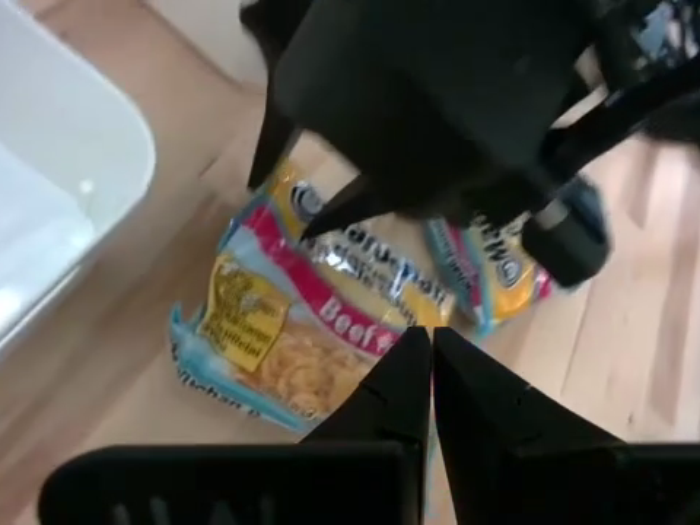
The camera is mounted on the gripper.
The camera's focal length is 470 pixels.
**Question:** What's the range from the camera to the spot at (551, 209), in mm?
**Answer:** 150 mm

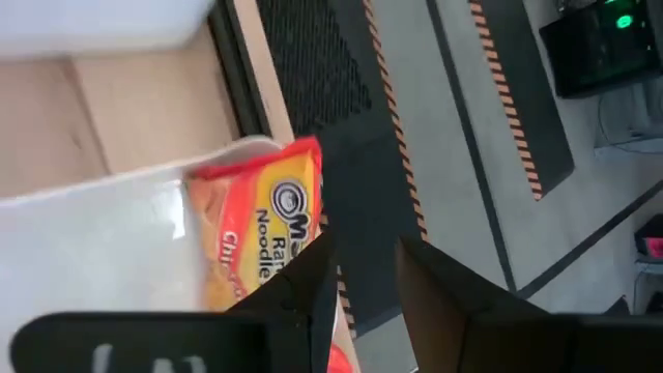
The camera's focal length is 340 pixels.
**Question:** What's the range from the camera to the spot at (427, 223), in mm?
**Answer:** 1489 mm

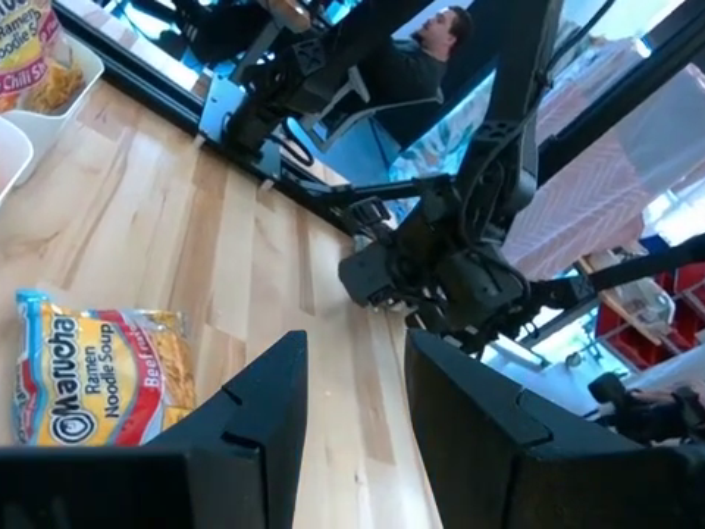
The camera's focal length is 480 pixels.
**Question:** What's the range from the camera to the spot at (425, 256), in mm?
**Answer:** 481 mm

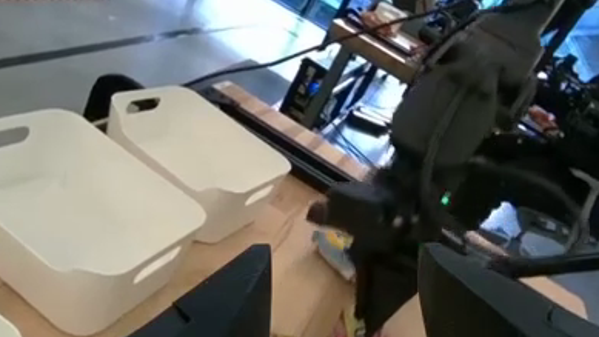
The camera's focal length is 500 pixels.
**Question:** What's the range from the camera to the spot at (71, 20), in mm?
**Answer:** 2936 mm

